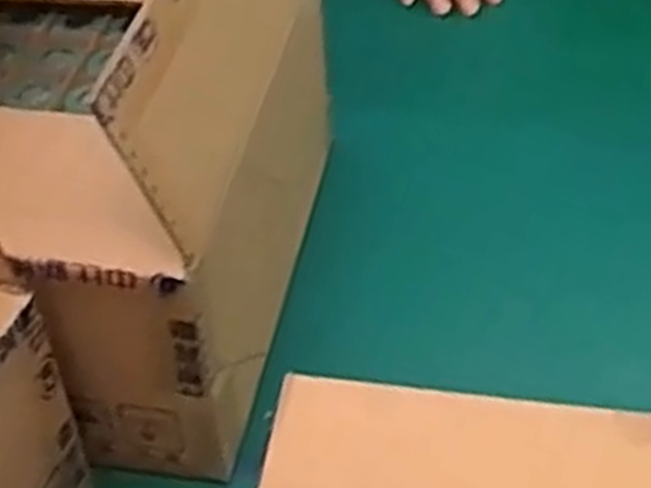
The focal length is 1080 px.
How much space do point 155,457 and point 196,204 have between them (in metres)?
0.16

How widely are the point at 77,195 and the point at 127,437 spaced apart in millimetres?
127

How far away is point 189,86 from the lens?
1.601 feet

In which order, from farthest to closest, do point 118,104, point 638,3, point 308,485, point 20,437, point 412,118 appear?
point 638,3
point 412,118
point 20,437
point 118,104
point 308,485

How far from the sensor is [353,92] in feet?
2.68

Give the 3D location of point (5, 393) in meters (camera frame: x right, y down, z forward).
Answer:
(-0.136, 0.063, 0.468)

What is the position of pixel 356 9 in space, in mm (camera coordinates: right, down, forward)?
(26, -199, 905)

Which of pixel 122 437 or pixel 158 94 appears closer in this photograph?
pixel 158 94

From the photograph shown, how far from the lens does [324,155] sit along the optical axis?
757 mm

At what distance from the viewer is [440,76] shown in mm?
843

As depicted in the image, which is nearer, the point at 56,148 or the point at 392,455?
the point at 392,455

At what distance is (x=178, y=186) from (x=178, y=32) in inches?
2.85

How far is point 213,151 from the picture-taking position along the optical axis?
19.88 inches

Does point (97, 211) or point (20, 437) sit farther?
point (97, 211)

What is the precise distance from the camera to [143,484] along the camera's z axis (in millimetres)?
588

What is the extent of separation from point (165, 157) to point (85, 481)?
19.1 cm

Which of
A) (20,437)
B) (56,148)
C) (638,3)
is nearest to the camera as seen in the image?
(20,437)

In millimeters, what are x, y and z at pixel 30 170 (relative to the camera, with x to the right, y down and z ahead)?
(-148, -37, 548)

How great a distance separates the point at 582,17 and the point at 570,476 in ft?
1.97

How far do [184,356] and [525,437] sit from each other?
0.609 ft

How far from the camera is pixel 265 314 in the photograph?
631 mm

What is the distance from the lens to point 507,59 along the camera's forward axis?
859 millimetres

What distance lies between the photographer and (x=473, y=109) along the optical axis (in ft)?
2.67
